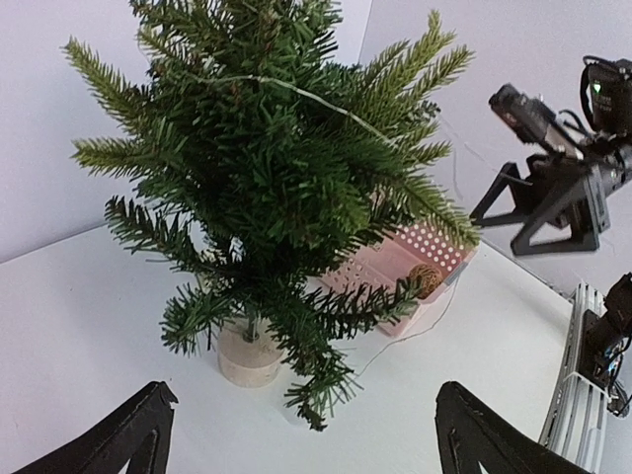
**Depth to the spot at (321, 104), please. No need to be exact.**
17 centimeters.

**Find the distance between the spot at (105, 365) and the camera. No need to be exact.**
32 centimeters.

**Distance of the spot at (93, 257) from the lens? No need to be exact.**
44 centimeters.

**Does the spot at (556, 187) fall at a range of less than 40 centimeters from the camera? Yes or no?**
Yes.

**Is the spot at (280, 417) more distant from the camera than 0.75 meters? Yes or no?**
No.

